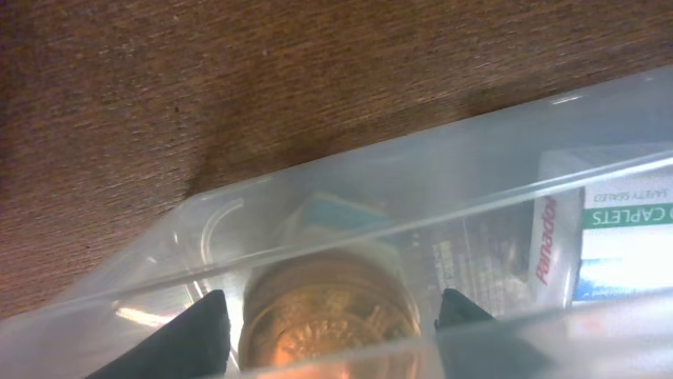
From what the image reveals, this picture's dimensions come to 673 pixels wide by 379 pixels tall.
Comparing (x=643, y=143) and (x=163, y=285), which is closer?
(x=643, y=143)

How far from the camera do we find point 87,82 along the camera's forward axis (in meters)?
0.110

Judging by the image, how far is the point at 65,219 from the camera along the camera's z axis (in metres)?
0.126

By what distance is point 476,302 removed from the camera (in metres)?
0.133

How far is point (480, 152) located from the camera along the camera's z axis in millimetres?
113

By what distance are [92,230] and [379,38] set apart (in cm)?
12.4

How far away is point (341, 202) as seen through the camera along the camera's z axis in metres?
0.120

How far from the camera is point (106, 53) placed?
0.349 feet

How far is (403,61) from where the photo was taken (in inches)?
4.12

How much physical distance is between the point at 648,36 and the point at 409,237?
9.4cm

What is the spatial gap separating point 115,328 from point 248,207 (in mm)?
82

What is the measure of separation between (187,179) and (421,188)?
3.21 inches

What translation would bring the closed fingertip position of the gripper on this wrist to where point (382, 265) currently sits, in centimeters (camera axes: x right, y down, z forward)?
(1.7, -0.6, 3.1)

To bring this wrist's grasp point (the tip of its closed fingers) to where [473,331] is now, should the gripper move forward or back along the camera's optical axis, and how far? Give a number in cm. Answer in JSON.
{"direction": "back", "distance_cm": 2.0}

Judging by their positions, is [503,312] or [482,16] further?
[503,312]

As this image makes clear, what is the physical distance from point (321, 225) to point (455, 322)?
0.185ft

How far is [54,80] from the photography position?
0.110 meters

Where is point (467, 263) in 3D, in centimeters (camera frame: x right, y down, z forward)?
(4.8, 2.7, 12.7)

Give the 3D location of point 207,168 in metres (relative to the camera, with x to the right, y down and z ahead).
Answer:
(-0.045, -0.007, 0.118)

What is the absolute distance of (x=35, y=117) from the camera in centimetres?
11.4

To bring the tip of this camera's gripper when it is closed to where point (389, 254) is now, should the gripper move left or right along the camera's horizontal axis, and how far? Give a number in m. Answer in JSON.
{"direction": "right", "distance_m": 0.020}

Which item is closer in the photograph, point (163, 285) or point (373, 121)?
point (373, 121)

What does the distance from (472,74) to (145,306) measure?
149 millimetres

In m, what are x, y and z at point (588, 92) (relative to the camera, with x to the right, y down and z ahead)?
(0.078, -0.031, 0.105)

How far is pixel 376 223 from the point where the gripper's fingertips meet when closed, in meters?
0.038
